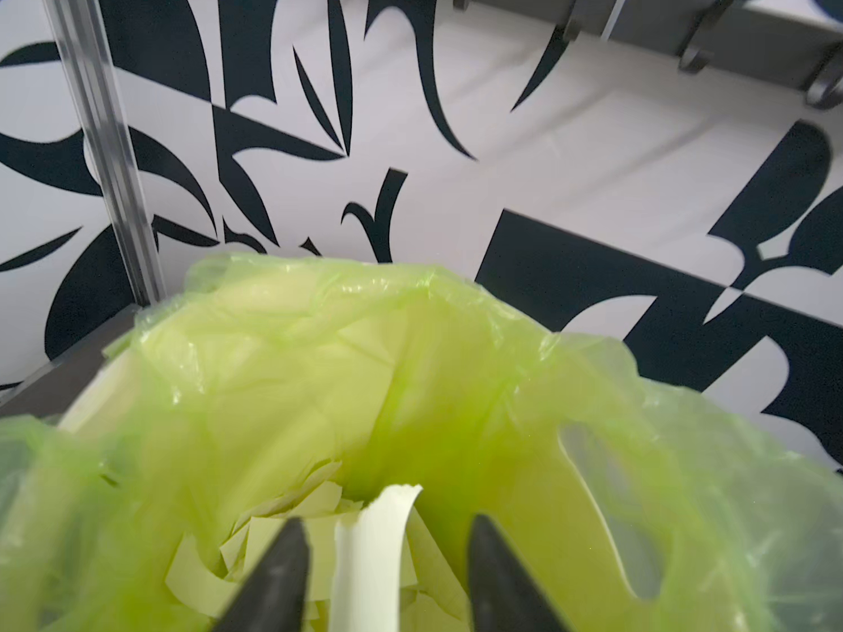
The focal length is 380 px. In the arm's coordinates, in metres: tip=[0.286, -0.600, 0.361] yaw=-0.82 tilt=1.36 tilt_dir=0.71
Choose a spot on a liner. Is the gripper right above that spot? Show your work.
Liner: at (473, 378)
Where the gripper would land: (360, 591)
Error right in the image ≈ 0.075 m
Error up in the image ≈ 0.129 m
Image right, in the arm's axes = (cos(yaw), sin(yaw)) = (cos(-0.82), sin(-0.82)) = (0.682, -0.731)
Image up, in the arm's axes = (-sin(yaw), cos(yaw)) = (0.731, 0.682)
Move = error right · image right + error up · image up = 0.075 · (0.682, -0.731) + 0.129 · (0.731, 0.682) = (0.145, 0.033) m
Target = tip + move = (0.286, -0.600) + (0.145, 0.033) = (0.431, -0.567) m
Length of the move = √(0.145² + 0.033²) = 0.149 m
Lined up (within 0.02 m)? 0.149 ≥ 0.02, so no
